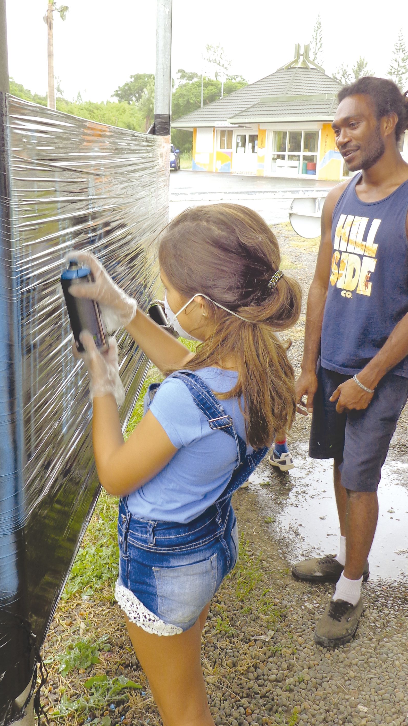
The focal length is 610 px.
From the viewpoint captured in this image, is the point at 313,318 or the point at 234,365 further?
the point at 313,318

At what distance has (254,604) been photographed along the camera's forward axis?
2253 mm

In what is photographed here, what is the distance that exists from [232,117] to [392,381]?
27503 millimetres

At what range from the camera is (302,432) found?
3852 millimetres

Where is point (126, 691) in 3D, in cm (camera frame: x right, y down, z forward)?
(-22, 96, 181)

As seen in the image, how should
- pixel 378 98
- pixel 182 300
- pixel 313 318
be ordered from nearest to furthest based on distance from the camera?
1. pixel 182 300
2. pixel 378 98
3. pixel 313 318

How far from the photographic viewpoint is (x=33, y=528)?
1.12 metres

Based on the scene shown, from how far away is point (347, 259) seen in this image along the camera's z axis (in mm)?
2124

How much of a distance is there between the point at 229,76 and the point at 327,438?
59796 millimetres

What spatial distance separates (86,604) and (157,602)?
109cm

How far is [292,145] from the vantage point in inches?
1085

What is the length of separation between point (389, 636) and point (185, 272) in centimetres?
160

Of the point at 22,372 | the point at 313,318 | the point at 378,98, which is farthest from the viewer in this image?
the point at 313,318

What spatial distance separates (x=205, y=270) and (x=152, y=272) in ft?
6.12

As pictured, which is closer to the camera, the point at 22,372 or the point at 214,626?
the point at 22,372

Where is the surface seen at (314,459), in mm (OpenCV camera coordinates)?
(584, 509, 3267)

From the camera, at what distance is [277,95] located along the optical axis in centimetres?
2792

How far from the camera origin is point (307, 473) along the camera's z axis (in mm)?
3336

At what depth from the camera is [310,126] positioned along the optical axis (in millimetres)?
26157

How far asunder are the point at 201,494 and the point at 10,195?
0.63 metres

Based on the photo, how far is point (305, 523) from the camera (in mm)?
2837

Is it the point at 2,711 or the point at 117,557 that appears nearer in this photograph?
the point at 2,711

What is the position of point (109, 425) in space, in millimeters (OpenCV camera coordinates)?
(-179, 118, 1157)
